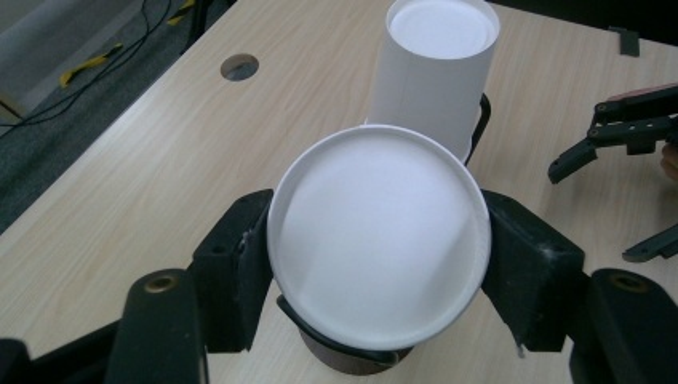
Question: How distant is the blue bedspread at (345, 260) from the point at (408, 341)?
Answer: This photo doesn't show any blue bedspread.

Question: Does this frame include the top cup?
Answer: yes

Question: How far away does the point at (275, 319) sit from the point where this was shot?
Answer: 29.4 cm

